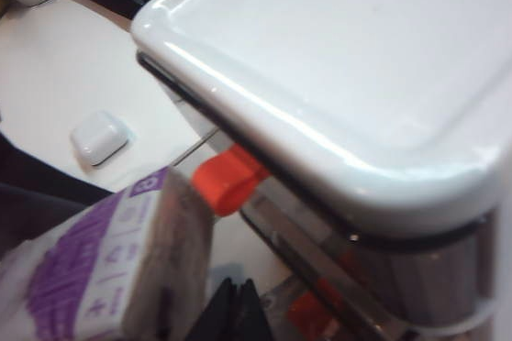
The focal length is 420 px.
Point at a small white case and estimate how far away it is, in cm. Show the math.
Location: (100, 138)
Endpoints: (75, 154), (120, 120)
Size in pixels = √((120 − 75)² + (154 − 120)²) = 56 px
Actual size ≈ 4.8 cm
Depth = focal length × actual size / size in pixels = 420 × 4.8 / 56 = 36.0 cm
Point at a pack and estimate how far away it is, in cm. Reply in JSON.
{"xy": [100, 278], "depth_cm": 10.4}
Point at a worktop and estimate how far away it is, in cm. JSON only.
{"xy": [54, 81], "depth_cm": 52.5}
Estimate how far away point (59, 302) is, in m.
0.10
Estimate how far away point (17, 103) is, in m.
0.52
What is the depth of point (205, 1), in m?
0.14
